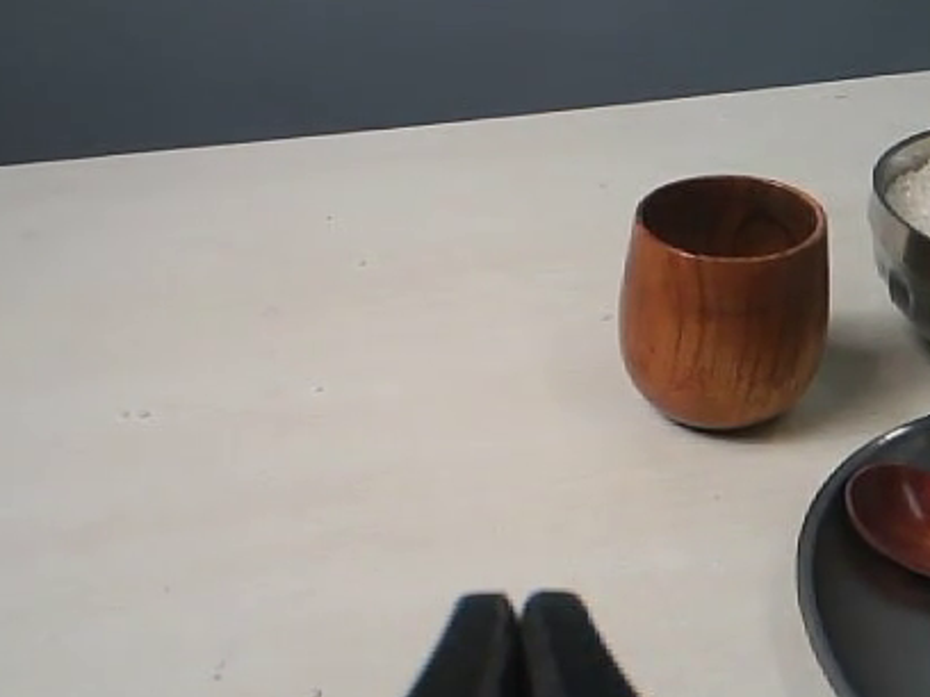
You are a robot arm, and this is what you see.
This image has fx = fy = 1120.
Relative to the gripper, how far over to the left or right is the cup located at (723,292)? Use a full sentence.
The arm's lateral step to align the jaws with the cup located at (723,292) is 70 millimeters to the right.
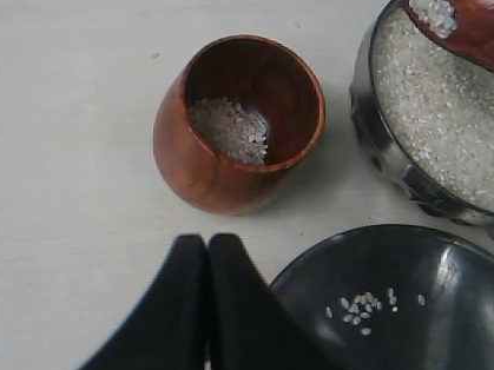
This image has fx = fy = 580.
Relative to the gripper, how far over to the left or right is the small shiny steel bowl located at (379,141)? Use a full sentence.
The arm's lateral step to align the jaws with the small shiny steel bowl located at (379,141) is 86 millimeters to the right.
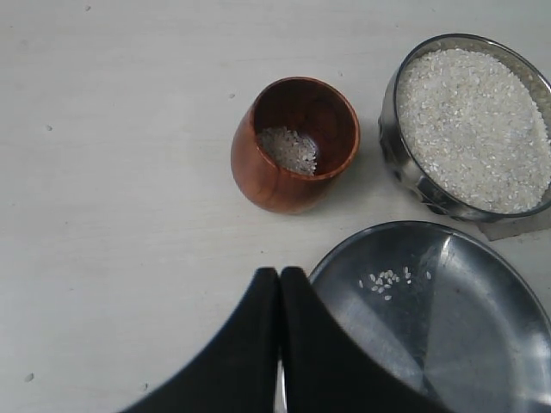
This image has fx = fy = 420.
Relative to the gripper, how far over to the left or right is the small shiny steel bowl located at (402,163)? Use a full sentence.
The arm's lateral step to align the jaws with the small shiny steel bowl located at (402,163) is 82 millimeters to the right.
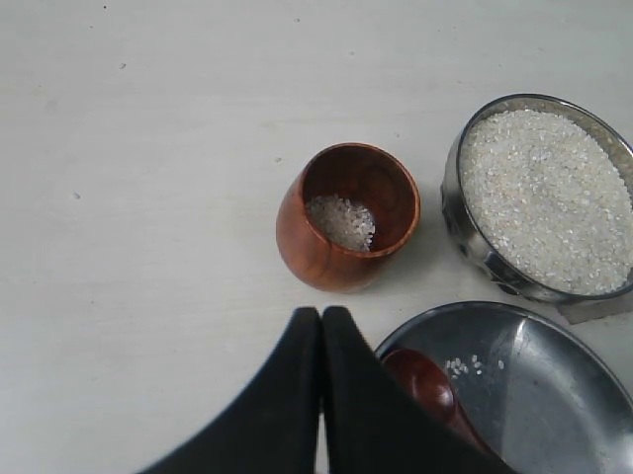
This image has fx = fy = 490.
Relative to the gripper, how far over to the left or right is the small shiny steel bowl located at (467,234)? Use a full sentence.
The arm's lateral step to align the jaws with the small shiny steel bowl located at (467,234) is 87 millimeters to the right.
